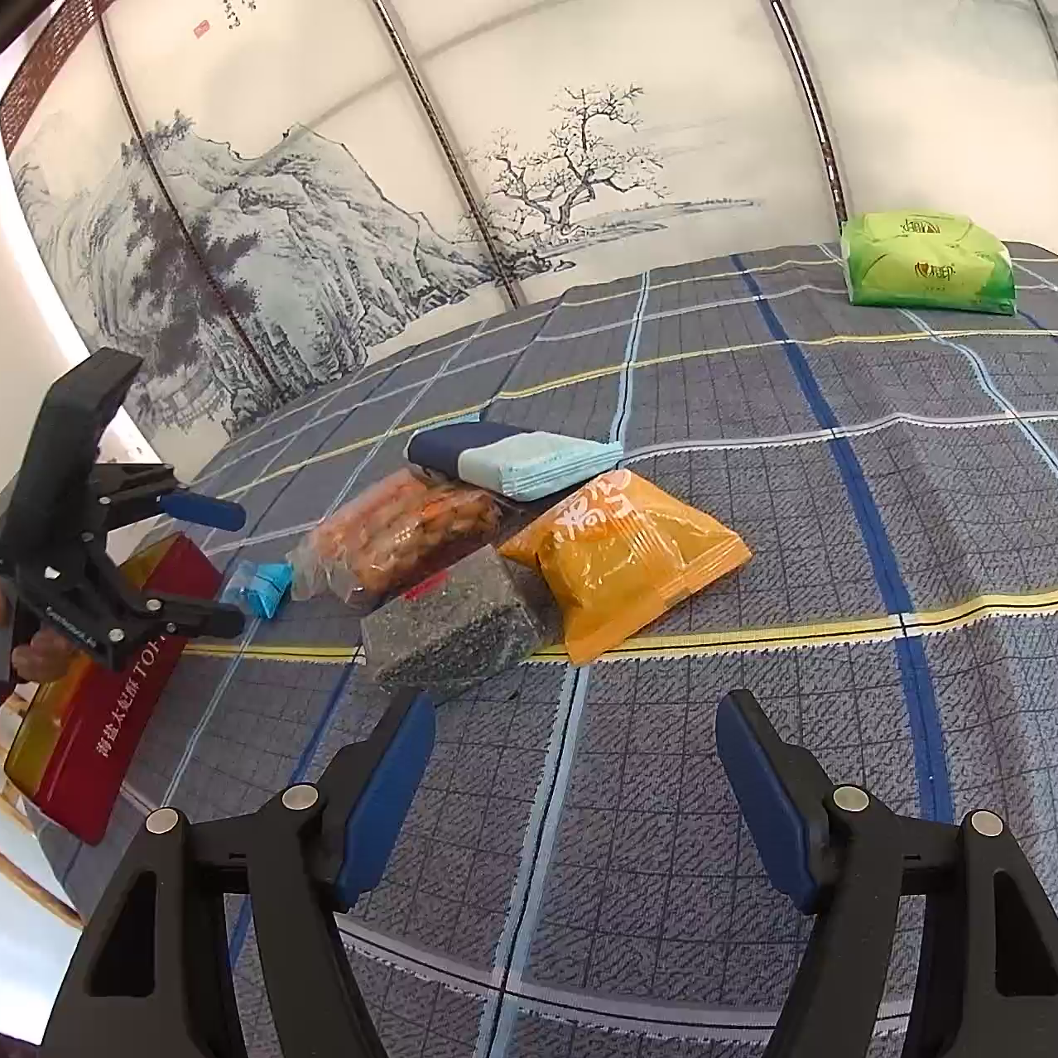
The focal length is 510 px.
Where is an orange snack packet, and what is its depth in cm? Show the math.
Location: (618, 550)
Endpoints: (583, 487), (664, 612)
Apparent size = sqrt((664 - 583)^2 + (612 - 487)^2) = 149 px
True size ≈ 4.9 cm
Depth = focal length * true size / apparent size = 510 * 4.9 / 149 = 16.8 cm
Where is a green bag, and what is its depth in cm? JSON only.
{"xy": [903, 259], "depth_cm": 25.3}
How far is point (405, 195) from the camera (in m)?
0.587
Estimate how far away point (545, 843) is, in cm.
12.5
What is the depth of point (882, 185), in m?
0.445
